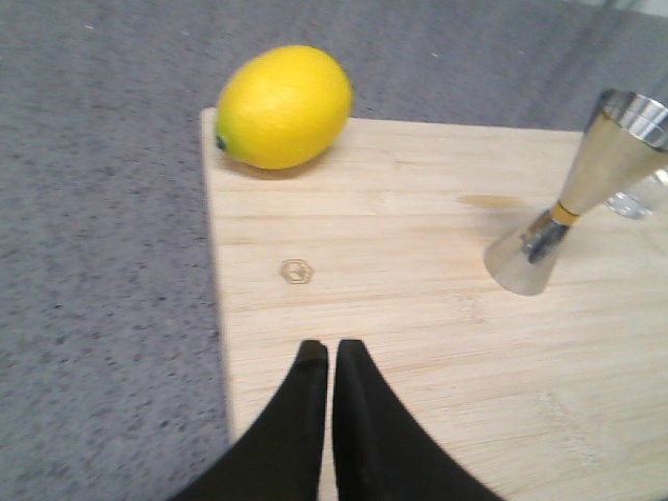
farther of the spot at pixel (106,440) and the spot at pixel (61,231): spot at pixel (61,231)
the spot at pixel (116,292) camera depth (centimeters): 26.4
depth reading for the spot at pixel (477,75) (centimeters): 52.0
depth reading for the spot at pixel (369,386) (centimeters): 9.2
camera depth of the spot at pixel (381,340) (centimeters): 26.4
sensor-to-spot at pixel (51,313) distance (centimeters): 24.8
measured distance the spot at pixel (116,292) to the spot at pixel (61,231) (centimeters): 4.9
